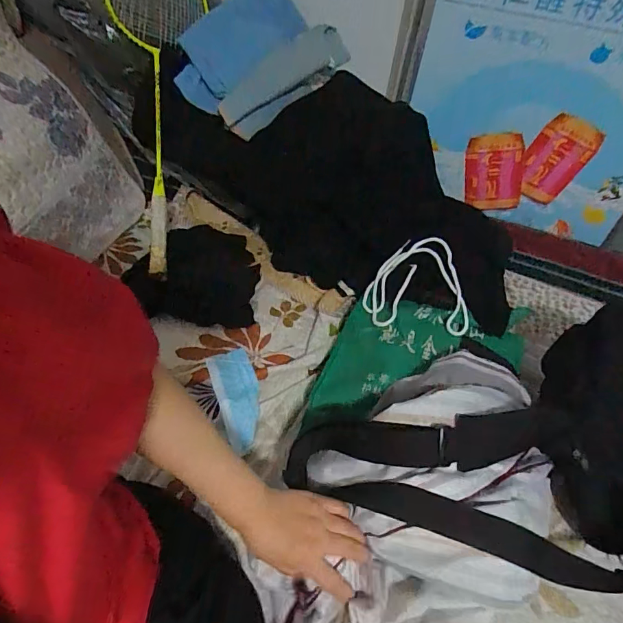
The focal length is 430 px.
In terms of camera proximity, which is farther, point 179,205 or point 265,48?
point 179,205

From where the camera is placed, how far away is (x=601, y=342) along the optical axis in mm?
624

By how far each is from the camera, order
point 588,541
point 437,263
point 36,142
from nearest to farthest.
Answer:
point 588,541, point 437,263, point 36,142

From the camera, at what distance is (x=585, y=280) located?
0.96 meters

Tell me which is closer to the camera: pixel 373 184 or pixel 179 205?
pixel 373 184

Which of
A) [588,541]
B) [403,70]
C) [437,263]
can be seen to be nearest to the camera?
[588,541]

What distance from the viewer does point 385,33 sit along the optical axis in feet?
2.74

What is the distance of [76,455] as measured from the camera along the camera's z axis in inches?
8.43

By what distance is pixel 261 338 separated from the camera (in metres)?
0.75

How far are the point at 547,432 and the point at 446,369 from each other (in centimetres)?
16.0

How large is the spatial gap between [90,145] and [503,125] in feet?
3.27

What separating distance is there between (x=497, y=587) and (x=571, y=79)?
105.0 cm

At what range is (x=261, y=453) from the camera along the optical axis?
0.62 meters

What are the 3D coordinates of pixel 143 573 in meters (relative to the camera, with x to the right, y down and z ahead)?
(-0.142, 0.221, 0.364)

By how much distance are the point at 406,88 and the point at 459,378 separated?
3.025 feet

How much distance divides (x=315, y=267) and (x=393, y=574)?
67.8cm

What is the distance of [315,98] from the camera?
853mm

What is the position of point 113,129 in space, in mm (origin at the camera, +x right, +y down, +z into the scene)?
(-425, -391, 929)

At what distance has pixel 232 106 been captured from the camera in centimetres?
82.3

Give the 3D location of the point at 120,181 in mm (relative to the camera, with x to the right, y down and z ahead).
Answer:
(-428, -291, 971)

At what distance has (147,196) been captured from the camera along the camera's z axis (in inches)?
40.90

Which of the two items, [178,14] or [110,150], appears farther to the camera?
[110,150]

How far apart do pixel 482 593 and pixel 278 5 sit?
999mm
